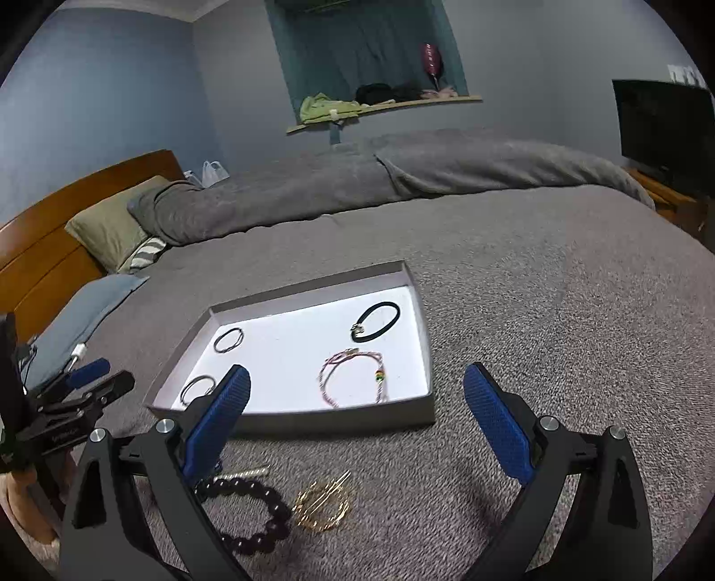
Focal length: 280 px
### Next: depth of pixel <355, 65> minus depth of pixel <299, 388>. (in centimetres) Round it. Don't use digits.
one hundred seventy-six centimetres

### Next: depth of pixel <441, 263> minus depth of pixel <440, 415>. (in centimetres) Round it. Don't use digits.
eighteen centimetres

### Next: depth of pixel <476, 91> minus depth of pixel <448, 135>. (in centimetres) Round it. Don't use digits.
fifty-six centimetres

### Q: distance between pixel <448, 135> and pixel <440, 415>? (in centimetres) Round it. Don't use digits.
one hundred twenty-one centimetres

### Calculate the distance from pixel <352, 59> to pixel <299, 388>. (in centimetres) Round it. Don't use digits.
two hundred ninety-four centimetres

### How far is pixel <352, 59> from me, looking through this camera? (in centimetres) Round it. Don't use digits.
one hundred ninety-seven centimetres

